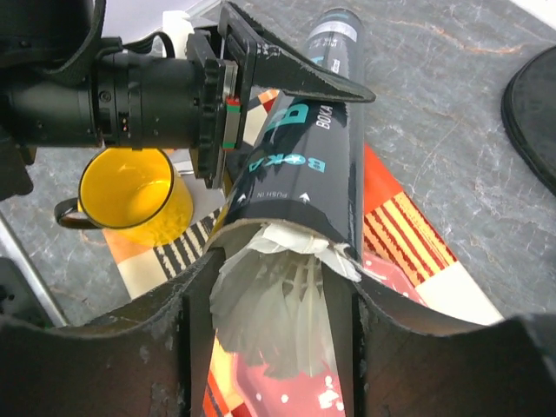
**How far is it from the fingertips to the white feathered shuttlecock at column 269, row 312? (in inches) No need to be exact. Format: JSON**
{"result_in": 1}

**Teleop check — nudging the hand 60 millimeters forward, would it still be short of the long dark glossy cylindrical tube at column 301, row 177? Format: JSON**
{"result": false}

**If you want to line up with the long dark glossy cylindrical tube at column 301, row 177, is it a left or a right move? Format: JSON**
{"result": "right"}

